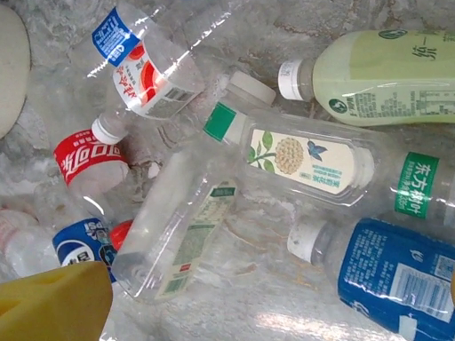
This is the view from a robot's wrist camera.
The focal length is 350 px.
State the lateral offset of the large pale-green bottle at (437, 78) with respect to the gripper tips.

8.7 cm to the right

State the lateral offset of the flower label at (304, 158) with respect to the gripper tips.

1.6 cm to the right

State the lateral offset of the blue-labelled bottle at (397, 282) with respect to the gripper tips.

6.6 cm to the right

State the lateral offset of the red-labelled bottle at (91, 158) with respect to the gripper tips.

19.0 cm to the left

